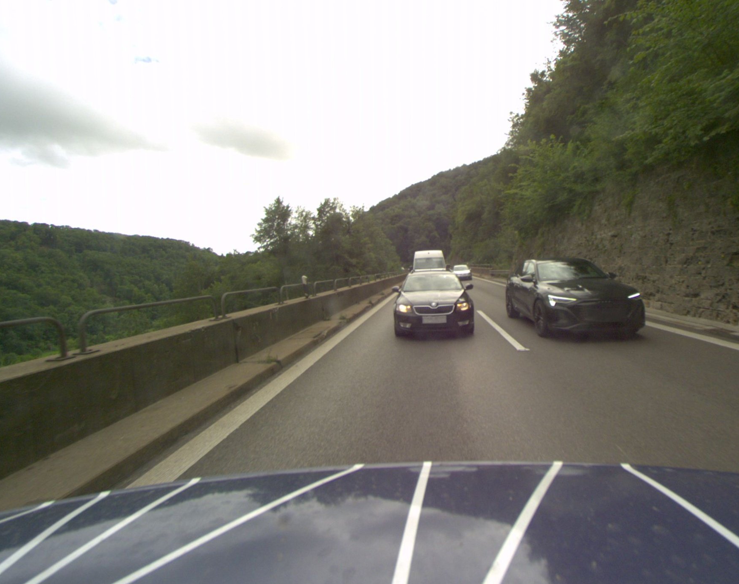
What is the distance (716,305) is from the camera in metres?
7.39

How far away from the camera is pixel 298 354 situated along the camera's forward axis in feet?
24.5

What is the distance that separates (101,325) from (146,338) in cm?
8667

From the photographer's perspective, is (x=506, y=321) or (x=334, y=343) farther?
(x=506, y=321)

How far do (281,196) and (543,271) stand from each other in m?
75.7

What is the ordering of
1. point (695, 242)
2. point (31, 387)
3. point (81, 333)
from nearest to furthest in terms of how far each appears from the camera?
point (31, 387), point (81, 333), point (695, 242)

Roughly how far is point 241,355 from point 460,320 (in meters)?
5.03

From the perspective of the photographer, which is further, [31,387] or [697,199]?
[697,199]

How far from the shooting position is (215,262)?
78.3 meters

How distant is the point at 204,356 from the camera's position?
5.76 metres

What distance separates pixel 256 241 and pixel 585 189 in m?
70.3

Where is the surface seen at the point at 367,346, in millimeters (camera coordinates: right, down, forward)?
(36, 1145, 8445)

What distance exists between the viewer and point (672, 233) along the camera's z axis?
9.42 meters

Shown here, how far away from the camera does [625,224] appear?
12144 millimetres

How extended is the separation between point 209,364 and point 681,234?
11205mm

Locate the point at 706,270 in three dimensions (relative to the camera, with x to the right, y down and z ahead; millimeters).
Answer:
(7884, -485, 7891)

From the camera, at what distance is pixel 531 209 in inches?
963

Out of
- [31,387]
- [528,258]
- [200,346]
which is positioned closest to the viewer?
[31,387]

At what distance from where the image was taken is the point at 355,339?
30.4 feet

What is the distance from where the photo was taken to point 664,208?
10.0 m

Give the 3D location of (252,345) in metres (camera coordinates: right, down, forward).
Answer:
(-1.94, 0.89, 7.16)

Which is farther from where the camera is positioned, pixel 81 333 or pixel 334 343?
pixel 334 343

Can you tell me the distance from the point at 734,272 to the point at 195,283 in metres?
78.5
